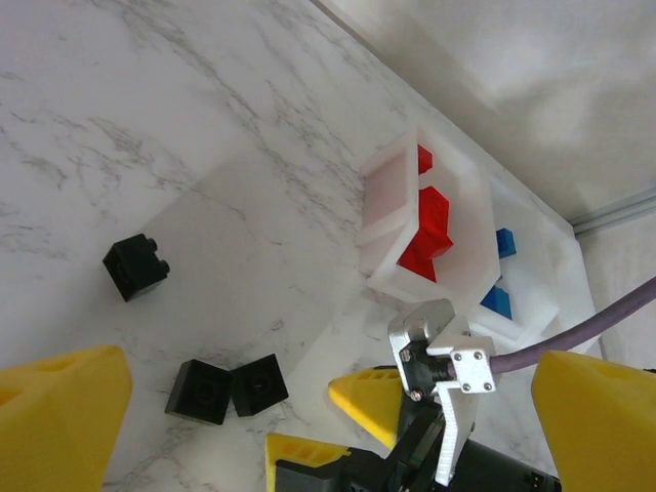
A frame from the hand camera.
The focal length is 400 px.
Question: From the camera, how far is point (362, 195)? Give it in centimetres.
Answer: 44.0cm

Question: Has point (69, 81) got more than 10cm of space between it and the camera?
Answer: yes

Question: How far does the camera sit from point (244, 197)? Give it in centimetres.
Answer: 34.2cm

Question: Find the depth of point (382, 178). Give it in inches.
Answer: 16.4in

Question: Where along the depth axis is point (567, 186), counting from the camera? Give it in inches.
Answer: 30.9in

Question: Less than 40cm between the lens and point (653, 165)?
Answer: no

